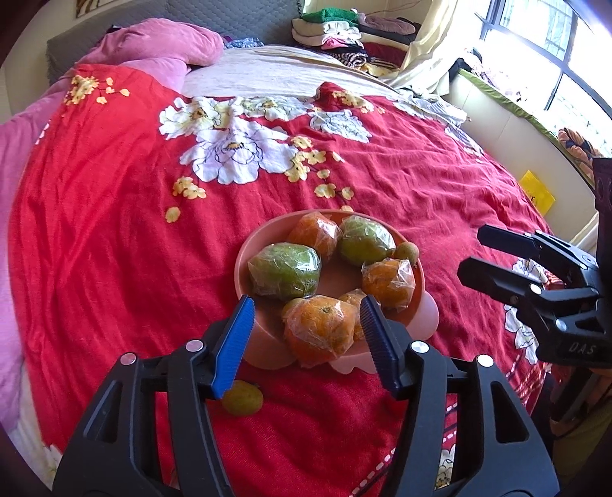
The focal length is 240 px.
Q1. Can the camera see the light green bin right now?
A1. no

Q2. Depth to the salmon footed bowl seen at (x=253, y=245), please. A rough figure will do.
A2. 19cm

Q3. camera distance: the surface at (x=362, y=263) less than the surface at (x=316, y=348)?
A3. no

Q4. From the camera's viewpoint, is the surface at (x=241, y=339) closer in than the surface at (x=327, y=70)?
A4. yes

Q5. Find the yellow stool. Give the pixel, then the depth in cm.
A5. no yellow stool in this image

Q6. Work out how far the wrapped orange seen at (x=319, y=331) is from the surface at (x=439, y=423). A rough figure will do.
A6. 9cm

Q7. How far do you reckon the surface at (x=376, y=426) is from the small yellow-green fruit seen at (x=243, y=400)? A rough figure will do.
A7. 10cm

